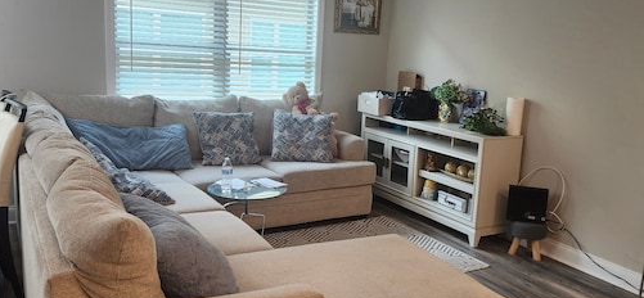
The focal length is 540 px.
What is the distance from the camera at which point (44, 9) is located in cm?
377

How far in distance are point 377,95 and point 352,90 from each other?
1.51 feet

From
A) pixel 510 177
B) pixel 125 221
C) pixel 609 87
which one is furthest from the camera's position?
pixel 510 177

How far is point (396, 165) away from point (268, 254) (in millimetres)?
2372

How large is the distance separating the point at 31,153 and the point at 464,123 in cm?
280

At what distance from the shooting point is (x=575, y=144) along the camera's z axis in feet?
11.2

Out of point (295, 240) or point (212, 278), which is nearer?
point (212, 278)

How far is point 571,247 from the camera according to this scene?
137 inches

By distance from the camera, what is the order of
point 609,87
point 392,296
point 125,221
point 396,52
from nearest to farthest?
point 125,221, point 392,296, point 609,87, point 396,52

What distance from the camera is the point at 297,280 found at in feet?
6.67

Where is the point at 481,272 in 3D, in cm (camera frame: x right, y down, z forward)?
(99, 77, 332)

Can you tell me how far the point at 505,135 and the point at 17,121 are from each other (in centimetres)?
295

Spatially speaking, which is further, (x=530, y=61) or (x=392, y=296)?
(x=530, y=61)

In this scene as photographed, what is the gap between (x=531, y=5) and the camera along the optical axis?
3697 mm

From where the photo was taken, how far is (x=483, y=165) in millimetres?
3636

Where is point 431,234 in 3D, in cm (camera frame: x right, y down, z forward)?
(81, 63, 400)

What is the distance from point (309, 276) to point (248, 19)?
9.76 feet

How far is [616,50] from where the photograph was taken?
3154 millimetres

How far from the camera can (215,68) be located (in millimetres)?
4478

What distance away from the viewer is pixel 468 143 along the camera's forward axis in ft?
13.3

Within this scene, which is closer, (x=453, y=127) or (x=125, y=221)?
(x=125, y=221)

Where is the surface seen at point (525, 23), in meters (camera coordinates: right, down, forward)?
(1.43, -0.88, 3.75)

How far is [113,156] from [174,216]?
1.98m
